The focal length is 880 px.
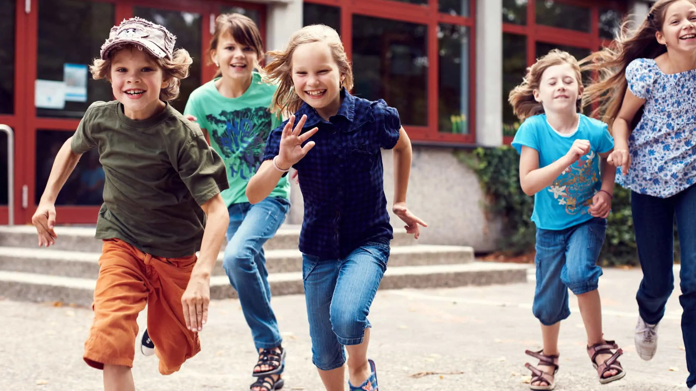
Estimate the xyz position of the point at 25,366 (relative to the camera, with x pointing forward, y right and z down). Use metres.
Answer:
(5.08, -1.86, 0.99)

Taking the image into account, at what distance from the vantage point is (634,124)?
174 inches

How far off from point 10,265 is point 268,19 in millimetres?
4410

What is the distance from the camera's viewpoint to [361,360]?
11.8 feet

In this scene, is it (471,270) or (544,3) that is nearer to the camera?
(471,270)

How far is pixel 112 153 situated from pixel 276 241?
18.8 ft

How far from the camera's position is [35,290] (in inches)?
300

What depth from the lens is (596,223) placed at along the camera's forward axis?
14.4 ft

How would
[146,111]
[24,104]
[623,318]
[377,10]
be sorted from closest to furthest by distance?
[146,111] → [623,318] → [24,104] → [377,10]

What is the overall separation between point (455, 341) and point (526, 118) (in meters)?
1.95

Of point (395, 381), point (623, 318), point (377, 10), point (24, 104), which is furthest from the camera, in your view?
point (377, 10)

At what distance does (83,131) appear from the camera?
3.52 meters

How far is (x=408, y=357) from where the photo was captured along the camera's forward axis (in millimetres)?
5487

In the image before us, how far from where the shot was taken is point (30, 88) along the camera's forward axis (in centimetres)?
950

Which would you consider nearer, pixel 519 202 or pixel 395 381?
pixel 395 381

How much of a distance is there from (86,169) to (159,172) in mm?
6996

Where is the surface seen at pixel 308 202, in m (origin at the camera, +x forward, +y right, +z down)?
(3.62, -0.16, 0.03)

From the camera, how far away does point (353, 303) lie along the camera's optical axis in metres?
3.39

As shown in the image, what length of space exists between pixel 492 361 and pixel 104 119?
115 inches

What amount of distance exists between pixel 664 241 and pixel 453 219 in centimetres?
786

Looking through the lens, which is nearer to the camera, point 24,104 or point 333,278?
point 333,278

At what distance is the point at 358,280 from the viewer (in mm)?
3439

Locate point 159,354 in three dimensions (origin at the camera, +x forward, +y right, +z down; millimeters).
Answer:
(3524, -753, 638)
